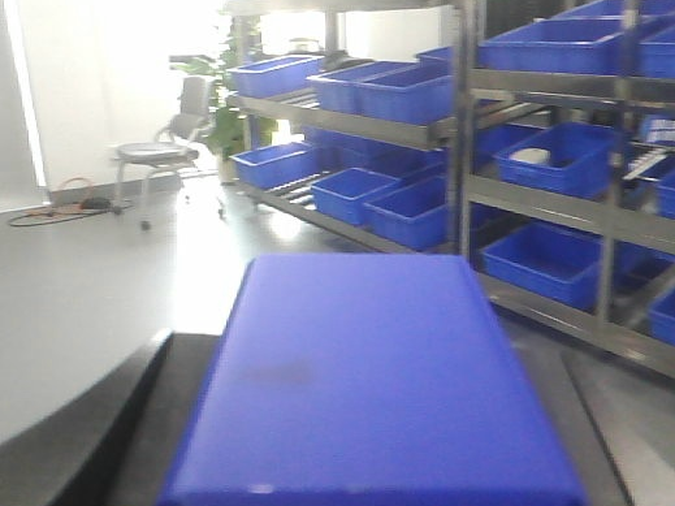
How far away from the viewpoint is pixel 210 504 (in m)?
0.069

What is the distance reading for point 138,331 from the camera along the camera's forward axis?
8.344 feet

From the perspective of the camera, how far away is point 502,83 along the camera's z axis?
226.5 cm

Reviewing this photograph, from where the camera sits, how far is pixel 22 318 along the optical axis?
8.789 ft

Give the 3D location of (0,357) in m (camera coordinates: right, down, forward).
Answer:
(-1.200, 0.372, 2.373)

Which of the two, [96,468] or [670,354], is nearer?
[96,468]

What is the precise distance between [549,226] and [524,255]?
0.149m

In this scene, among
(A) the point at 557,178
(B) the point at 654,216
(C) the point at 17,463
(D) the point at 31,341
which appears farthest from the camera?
(D) the point at 31,341

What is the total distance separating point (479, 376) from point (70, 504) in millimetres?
50

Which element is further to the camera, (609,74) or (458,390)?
(609,74)

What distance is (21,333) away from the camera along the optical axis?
2.547 metres

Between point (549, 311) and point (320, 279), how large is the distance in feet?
7.584

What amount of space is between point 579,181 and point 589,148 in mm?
283

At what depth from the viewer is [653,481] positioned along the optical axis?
0.256 feet

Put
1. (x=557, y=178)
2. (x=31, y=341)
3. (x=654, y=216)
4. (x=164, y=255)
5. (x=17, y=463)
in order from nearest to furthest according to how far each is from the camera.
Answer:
(x=17, y=463) < (x=654, y=216) < (x=557, y=178) < (x=31, y=341) < (x=164, y=255)

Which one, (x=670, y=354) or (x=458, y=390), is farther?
(x=670, y=354)

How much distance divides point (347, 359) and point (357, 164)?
3.562m

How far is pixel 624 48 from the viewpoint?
1893mm

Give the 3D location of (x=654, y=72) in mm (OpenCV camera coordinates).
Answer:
(907, -517, 1853)

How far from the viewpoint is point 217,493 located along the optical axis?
7.0 centimetres

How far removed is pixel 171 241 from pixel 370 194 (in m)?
1.216

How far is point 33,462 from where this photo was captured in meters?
0.074

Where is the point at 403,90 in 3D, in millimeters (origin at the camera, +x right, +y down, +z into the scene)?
(261, -635, 2532)
